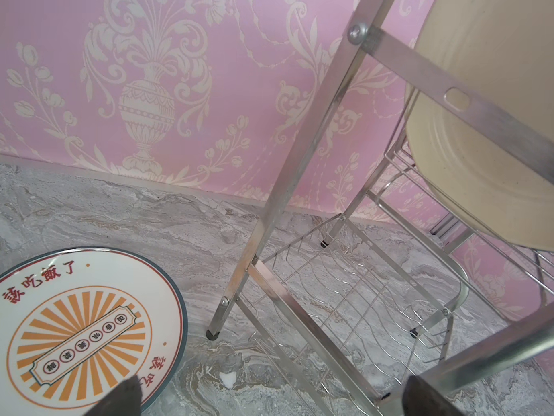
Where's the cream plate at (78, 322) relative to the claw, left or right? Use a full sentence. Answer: In this image, the cream plate at (78, 322) sits on the gripper's left.
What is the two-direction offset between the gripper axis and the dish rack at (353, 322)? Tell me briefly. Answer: It's 14.1 centimeters right and 24.6 centimeters down.
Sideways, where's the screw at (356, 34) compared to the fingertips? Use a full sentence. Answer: In the left-right direction, the screw at (356, 34) is displaced from the claw by 4.5 centimeters right.
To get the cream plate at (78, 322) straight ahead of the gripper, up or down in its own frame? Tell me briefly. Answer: It's down.
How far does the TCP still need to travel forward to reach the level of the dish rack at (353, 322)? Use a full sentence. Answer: To be level with the dish rack at (353, 322), the gripper must still advance 29.2 centimeters.
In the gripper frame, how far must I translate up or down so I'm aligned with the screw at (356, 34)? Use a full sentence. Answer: In the wrist view, the vertical jog that puts the tool tip in line with the screw at (356, 34) is 11.3 centimeters up.
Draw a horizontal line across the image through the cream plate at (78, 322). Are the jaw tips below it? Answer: Yes.
